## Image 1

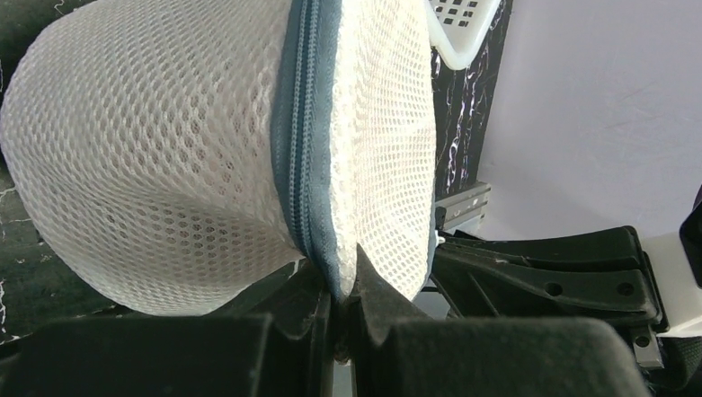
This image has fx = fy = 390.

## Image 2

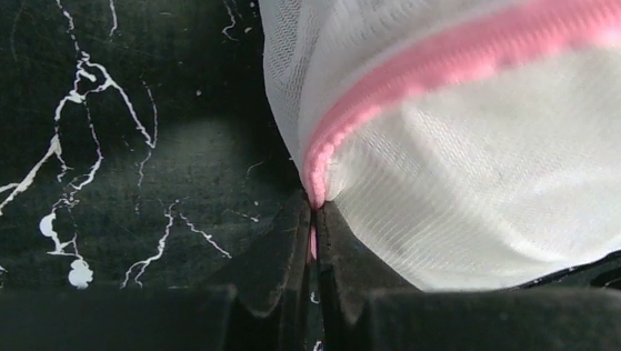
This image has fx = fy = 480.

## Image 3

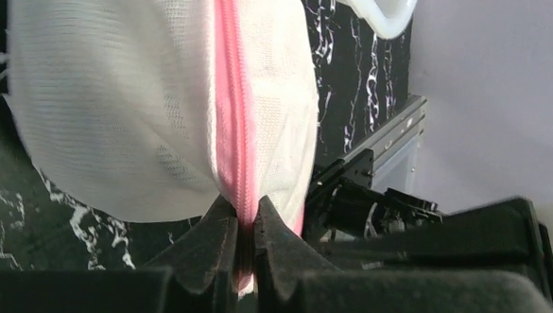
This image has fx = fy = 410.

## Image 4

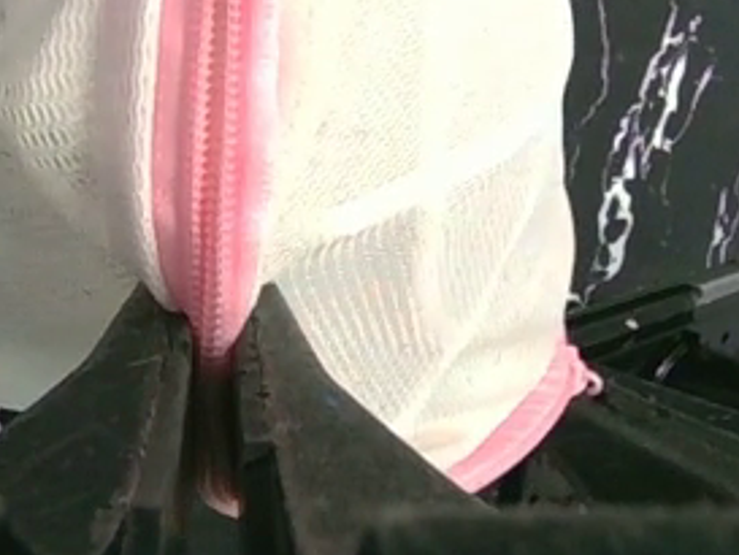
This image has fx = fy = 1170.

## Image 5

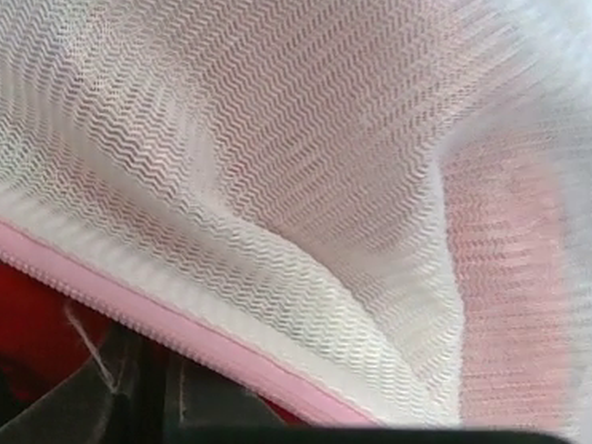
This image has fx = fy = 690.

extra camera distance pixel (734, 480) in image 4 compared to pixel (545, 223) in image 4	58 mm
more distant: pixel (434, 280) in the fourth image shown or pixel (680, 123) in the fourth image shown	pixel (680, 123) in the fourth image shown
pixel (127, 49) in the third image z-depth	129 mm
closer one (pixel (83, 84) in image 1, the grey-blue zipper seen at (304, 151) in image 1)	the grey-blue zipper seen at (304, 151) in image 1
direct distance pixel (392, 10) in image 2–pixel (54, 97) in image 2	116 mm
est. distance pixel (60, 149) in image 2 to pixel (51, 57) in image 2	33 mm
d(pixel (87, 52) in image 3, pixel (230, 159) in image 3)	67 mm
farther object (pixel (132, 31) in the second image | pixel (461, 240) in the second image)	pixel (132, 31) in the second image
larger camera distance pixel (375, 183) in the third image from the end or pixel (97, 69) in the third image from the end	pixel (375, 183) in the third image from the end
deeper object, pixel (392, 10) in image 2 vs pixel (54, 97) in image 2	pixel (54, 97) in image 2
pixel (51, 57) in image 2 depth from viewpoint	151 mm
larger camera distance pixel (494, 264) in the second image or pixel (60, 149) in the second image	pixel (60, 149) in the second image
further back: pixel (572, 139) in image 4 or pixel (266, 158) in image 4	pixel (572, 139) in image 4
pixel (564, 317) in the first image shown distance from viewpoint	212 mm
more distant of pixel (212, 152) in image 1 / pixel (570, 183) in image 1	pixel (570, 183) in image 1
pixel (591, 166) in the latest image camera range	138 mm
